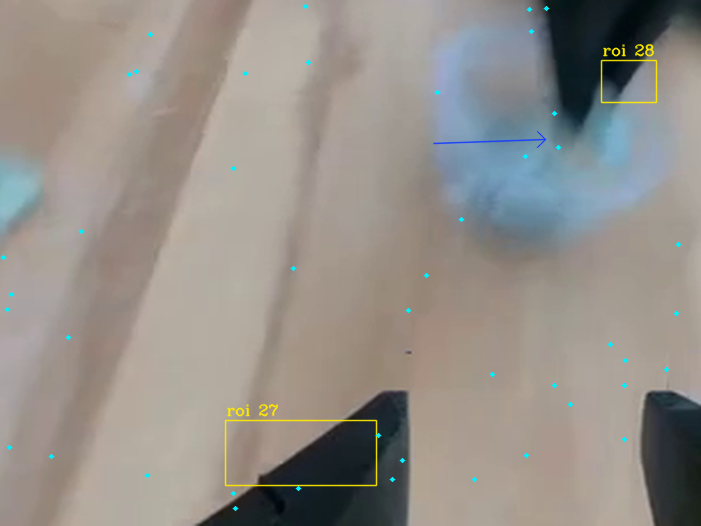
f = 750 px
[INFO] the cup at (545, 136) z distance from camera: 0.31 meters
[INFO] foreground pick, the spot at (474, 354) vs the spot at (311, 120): The spot at (474, 354)
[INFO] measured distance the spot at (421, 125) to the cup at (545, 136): 0.06 meters
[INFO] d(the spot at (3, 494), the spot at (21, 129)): 0.14 meters
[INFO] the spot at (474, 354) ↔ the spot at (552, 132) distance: 0.11 meters
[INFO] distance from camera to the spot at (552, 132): 0.31 meters
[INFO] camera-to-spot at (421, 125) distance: 0.35 meters
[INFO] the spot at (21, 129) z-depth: 0.29 meters
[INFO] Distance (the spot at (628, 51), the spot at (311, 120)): 0.14 meters
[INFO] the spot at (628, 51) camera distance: 0.29 meters
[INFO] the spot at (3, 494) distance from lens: 0.21 meters
